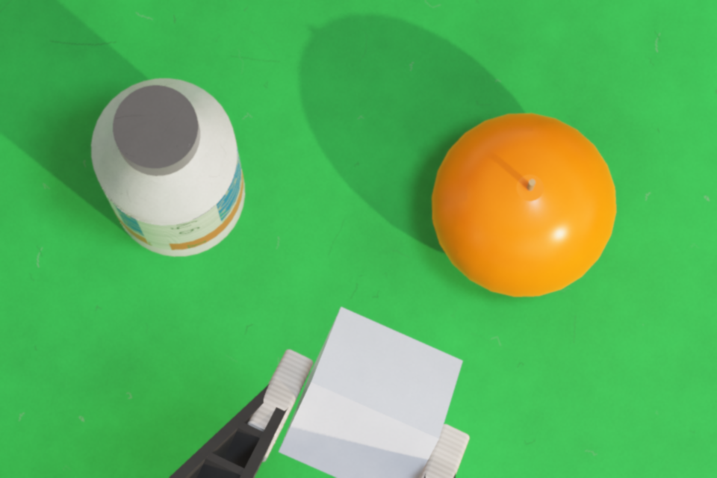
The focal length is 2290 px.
Q1. Please tell me the depth of the block at (371,402) as seen from the camera. Answer in cm.
A1. 66.7 cm.

Q2. Say the depth of the bottle at (169,166). Answer in cm.
A2. 80.2 cm.

Q3. Say how far the block at (371,402) is from the bottle at (169,166). Answer in cm.
A3. 16.8 cm.

Q4. Quick one: depth of pixel (181,206) (cm)?
A4. 83.0 cm.

